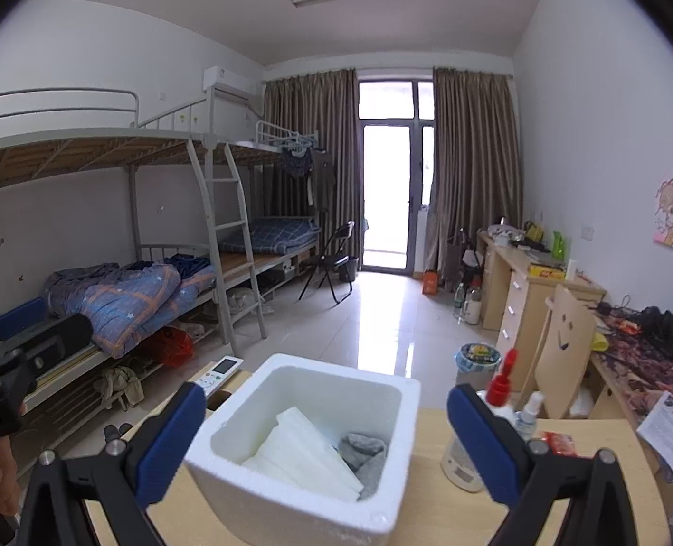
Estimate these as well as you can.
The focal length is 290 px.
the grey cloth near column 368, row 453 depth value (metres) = 0.3
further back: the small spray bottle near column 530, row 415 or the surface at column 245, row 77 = surface at column 245, row 77
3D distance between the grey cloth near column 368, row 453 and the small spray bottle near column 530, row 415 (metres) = 0.2
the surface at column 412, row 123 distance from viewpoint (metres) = 3.2
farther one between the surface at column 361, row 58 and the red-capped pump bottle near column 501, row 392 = surface at column 361, row 58
